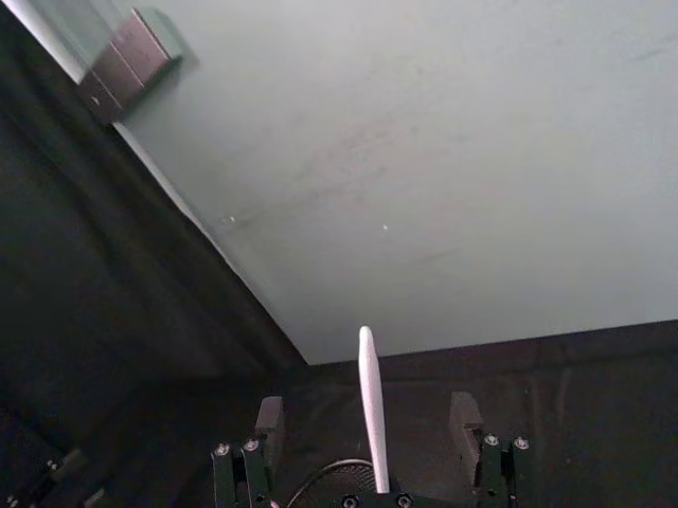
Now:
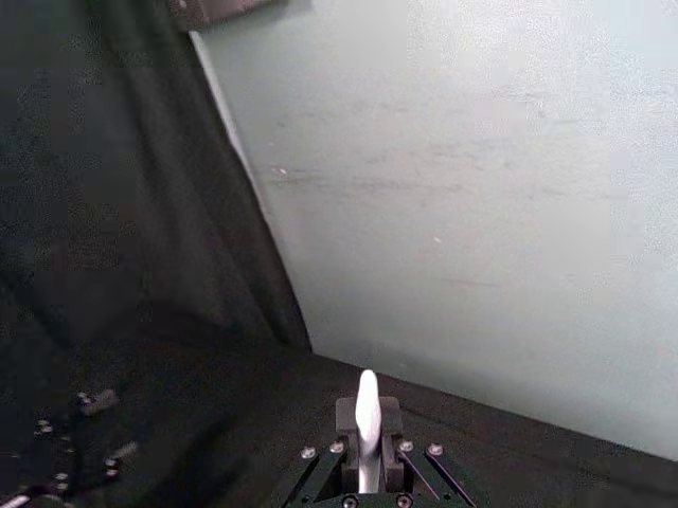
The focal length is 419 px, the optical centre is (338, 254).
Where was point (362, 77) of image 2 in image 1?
[262, 104]
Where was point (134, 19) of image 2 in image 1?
[58, 128]
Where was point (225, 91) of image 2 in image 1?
[158, 165]
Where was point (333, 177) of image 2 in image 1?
[275, 205]
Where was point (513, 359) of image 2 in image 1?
[508, 321]
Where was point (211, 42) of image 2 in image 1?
[133, 126]
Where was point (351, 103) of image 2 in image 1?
[262, 130]
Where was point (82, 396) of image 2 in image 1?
[48, 467]
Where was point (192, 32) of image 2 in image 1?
[114, 123]
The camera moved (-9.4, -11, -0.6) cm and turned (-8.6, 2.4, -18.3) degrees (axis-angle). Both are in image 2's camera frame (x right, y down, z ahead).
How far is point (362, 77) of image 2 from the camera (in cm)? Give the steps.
In image 1: (262, 104)
Lens distortion: small
With the camera's turn undone = (262, 104) rotated by (8.6, -2.4, 18.3) degrees = (303, 7)
Disparity in y = 7 - 77 = -70 px
Pixels from centre = 7 - 254 = -247 px
Depth = (focal length * move down - pixels from centre * move ahead) / disparity = (419 * (-11) - (-247) * (-0.6)) / (-70) = (-4609 - 148.2) / (-70) = -4757.2 / (-70) = 68.0 cm
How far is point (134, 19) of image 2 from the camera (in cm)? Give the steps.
In image 1: (58, 128)
Lens distortion: small
With the camera's turn undone = (58, 128) rotated by (8.6, -2.4, 18.3) degrees = (80, -44)
Disparity in y = -44 - 19 = -63 px
Pixels from centre = -44 - 254 = -298 px
Depth = (focal length * move down - pixels from centre * move ahead) / disparity = (419 * (-11) - (-298) * (-0.6)) / (-63) = (-4609 - 178.8) / (-63) = -4787.8 / (-63) = 76.0 cm
